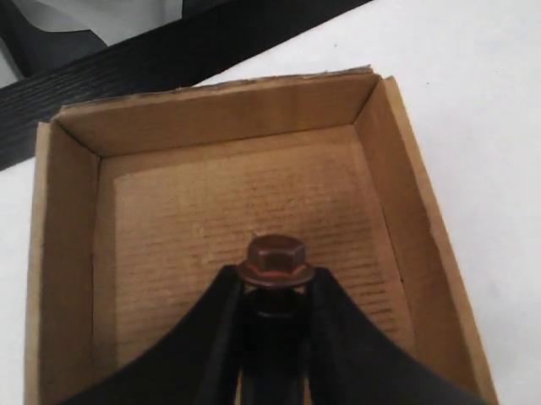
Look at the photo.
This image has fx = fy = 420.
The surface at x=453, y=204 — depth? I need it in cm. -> about 20.9 cm
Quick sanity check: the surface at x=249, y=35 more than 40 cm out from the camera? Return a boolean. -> false
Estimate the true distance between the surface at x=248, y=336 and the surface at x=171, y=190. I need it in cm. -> about 12.1 cm
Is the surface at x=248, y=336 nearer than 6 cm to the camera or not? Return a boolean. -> false
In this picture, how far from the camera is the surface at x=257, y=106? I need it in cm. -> about 20.1 cm
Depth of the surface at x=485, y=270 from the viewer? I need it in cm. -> about 19.7 cm
